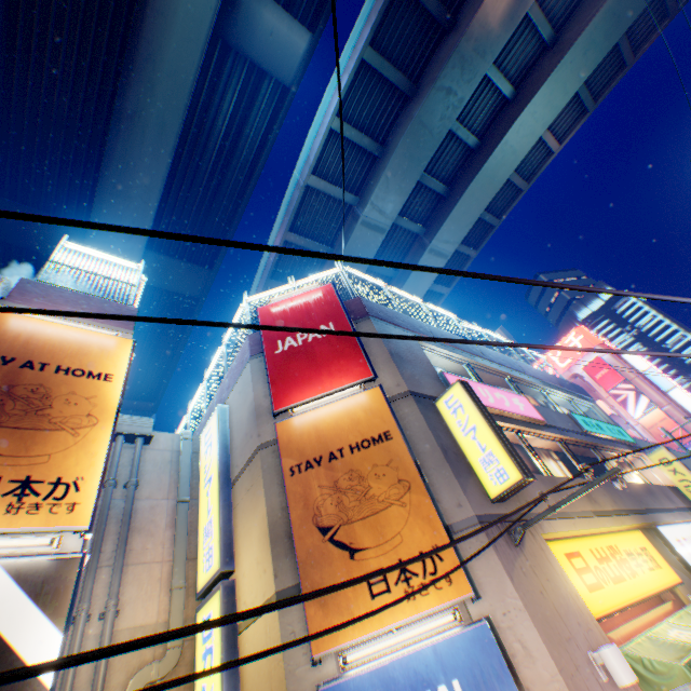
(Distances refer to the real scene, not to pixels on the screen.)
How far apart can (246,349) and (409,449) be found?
6.04m

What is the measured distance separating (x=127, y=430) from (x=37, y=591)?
237 inches

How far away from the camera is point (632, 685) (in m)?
5.28

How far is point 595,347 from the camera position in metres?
48.9

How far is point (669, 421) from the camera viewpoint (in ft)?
131

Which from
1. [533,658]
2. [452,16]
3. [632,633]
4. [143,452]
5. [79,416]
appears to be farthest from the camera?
[452,16]

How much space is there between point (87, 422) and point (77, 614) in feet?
13.2

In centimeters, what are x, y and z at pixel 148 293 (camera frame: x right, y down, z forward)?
(-1295, -344, 2270)

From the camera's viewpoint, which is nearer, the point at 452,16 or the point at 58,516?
the point at 58,516

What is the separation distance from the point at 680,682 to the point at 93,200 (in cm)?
2610

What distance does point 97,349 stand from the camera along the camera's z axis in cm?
743

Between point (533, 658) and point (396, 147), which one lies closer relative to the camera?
point (533, 658)

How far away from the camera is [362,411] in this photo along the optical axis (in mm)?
7922

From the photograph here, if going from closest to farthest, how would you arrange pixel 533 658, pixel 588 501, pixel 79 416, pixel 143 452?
pixel 533 658 → pixel 79 416 → pixel 588 501 → pixel 143 452

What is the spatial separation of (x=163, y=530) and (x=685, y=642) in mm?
10977

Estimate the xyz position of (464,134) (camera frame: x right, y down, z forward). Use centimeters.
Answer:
(691, -1222, 2000)

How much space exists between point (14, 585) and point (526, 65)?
27.2m

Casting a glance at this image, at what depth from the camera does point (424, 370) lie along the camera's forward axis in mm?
9688

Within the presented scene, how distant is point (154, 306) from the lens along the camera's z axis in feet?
77.5

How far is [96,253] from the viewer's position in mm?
10016

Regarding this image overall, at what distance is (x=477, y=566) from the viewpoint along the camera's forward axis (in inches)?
225

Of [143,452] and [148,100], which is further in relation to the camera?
[148,100]

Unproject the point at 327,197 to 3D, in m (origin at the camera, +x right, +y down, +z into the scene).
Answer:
(-1.07, -8.92, 20.75)
